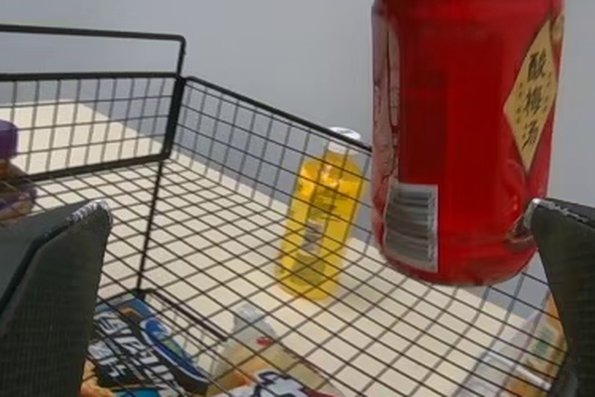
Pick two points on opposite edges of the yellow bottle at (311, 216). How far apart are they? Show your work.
Real span ≈ 5.8 cm
Opposite edges: (289, 210), (352, 227)
Span in pixels = √((352 − 289)² + (227 − 210)²) = 65 px
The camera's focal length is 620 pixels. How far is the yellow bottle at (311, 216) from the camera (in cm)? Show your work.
Distance from the camera = focal length × real span ÷ span in pixels = 620 × 5.8 ÷ 65 = 55.3 cm
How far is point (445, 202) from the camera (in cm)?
19.5
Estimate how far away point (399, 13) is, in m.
0.18
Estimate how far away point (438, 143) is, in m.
0.19
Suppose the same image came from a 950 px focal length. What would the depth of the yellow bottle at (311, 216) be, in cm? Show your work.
Distance from the camera = focal length × real span ÷ span in pixels = 950 × 5.8 ÷ 65 = 84.8 cm
